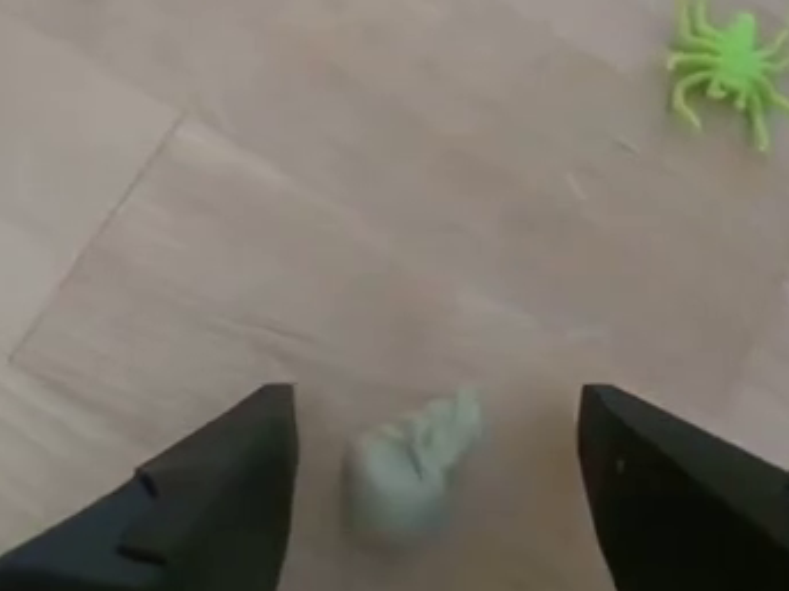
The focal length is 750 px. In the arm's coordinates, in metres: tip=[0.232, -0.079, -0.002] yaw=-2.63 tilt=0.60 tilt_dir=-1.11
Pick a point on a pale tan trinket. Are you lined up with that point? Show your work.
Pale tan trinket: pixel (411, 470)
Going straight down, the gripper lands at: (424, 415)
Gap right in the picture: about -0.003 m
Gap up in the picture: about -0.009 m
Picture right, in the arm's axes = (cos(yaw), sin(yaw)) = (cos(-2.63), sin(-2.63)) = (-0.872, -0.490)
Picture up, in the arm's axes = (-sin(yaw), cos(yaw)) = (0.490, -0.872)
Move = gap right * picture right + gap up * picture up = -0.003 * (-0.872, -0.490) + (-0.009) * (0.490, -0.872) = (-0.002, 0.009) m
New position = tip + move = (0.232, -0.079) + (-0.002, 0.009) = (0.230, -0.070) m
Distance to move = sqrt((-0.002)^2 + 0.009^2) = 0.009 m
Lined up (within 0.02 m)? 0.009 < 0.02, so yes
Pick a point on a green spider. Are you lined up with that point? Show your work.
Green spider: pixel (737, 60)
Going straight down, the gripper lands at: (424, 415)
Gap right in the picture: about 0.058 m
Gap up in the picture: about 0.064 m
Picture right, in the arm's axes = (cos(yaw), sin(yaw)) = (cos(-2.63), sin(-2.63)) = (-0.872, -0.490)
Picture up, in the arm's axes = (-sin(yaw), cos(yaw)) = (0.490, -0.872)
Move = gap right * picture right + gap up * picture up = 0.058 * (-0.872, -0.490) + 0.064 * (0.490, -0.872) = (-0.019, -0.084) m
New position = tip + move = (0.232, -0.079) + (-0.019, -0.084) = (0.213, -0.163) m
Distance to move = sqrt((-0.019)^2 + (-0.084)^2) = 0.086 m
Lined up (within 0.02 m)? 0.086 >= 0.02, so no
